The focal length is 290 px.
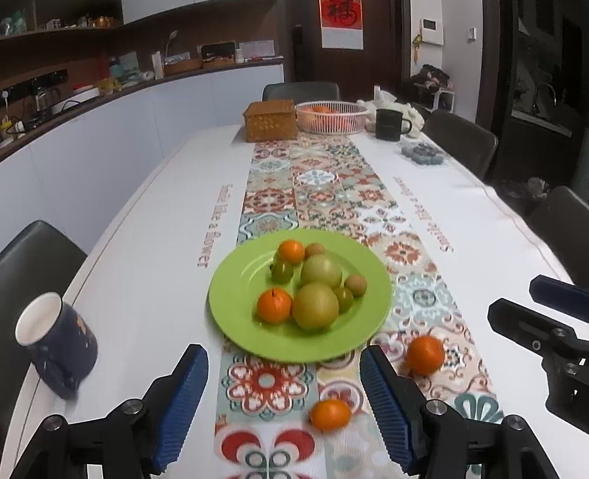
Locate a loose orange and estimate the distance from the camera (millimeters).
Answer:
(425,356), 242 millimeters

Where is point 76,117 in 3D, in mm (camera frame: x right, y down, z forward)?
(-913, -560, 918)

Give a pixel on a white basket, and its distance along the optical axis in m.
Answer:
(332,129), 0.901 m

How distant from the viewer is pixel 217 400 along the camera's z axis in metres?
0.245

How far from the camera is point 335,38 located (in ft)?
6.214

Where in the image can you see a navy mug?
(58, 346)

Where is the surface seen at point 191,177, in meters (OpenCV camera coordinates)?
(-0.251, -0.156, 0.683)

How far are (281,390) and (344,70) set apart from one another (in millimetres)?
2381

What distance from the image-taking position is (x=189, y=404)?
86 mm

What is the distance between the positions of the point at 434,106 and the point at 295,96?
3.812 feet

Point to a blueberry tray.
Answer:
[422, 154]

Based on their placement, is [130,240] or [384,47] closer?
[130,240]

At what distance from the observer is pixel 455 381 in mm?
244

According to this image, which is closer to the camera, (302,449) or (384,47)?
(302,449)

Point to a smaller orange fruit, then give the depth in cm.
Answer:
(329, 413), 20.8 cm

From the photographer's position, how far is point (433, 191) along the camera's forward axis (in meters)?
0.578

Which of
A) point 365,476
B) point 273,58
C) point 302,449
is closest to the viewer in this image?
point 365,476

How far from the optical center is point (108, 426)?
56 mm

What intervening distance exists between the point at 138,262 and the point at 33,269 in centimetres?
21.3

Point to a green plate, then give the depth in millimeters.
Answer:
(235,323), 302 millimeters

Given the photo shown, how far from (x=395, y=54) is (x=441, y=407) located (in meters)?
2.556

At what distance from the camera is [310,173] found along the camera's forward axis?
0.651 meters

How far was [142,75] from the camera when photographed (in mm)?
1596
